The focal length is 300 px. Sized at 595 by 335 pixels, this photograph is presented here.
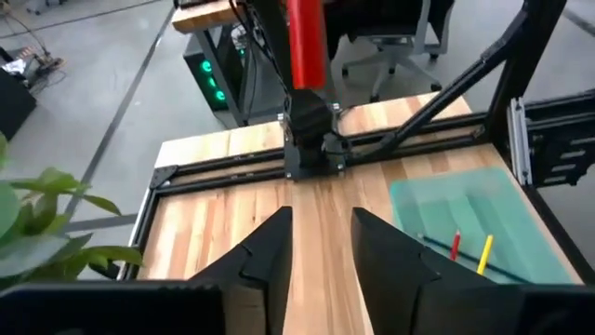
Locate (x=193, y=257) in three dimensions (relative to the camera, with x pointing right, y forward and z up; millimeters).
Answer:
(-204, 579, -168)

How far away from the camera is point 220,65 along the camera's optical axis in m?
1.687

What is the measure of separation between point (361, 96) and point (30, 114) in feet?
10.868

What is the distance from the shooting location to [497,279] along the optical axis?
0.445 m

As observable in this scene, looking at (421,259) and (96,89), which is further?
(96,89)

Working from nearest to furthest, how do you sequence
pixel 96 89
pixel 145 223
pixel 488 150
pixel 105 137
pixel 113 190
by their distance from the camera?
pixel 488 150
pixel 145 223
pixel 113 190
pixel 105 137
pixel 96 89

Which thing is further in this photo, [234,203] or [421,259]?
[234,203]

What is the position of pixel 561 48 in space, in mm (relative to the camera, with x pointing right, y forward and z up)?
(1789, 2031, 826)

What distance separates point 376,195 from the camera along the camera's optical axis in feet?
1.913

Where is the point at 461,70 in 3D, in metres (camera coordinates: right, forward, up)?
(1.129, 2.081, 0.695)

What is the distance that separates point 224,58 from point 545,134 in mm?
1777

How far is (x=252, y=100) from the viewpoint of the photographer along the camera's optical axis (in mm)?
2035

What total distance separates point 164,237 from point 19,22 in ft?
19.787

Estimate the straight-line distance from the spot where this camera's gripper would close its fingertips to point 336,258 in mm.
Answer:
435

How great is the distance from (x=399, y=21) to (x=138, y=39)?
3.364 m

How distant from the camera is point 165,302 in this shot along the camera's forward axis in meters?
0.034

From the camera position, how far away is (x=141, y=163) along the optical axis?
220.1 centimetres

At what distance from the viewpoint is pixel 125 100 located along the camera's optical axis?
2.842m

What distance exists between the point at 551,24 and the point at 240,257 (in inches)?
21.62

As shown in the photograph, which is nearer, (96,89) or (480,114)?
(480,114)

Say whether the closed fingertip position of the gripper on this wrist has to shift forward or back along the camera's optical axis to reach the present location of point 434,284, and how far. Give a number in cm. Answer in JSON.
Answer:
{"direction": "back", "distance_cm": 5.2}

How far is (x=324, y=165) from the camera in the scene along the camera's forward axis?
0.627 m

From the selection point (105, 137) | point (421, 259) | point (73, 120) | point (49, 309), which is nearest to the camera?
point (49, 309)

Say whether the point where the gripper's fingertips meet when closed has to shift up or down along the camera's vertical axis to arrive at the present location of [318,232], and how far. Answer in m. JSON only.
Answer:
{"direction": "down", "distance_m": 0.096}

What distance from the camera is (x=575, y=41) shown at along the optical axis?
2.050 meters

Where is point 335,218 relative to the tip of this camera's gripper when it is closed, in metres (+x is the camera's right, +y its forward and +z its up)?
(0.057, 0.461, -0.072)

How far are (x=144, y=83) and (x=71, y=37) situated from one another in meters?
2.350
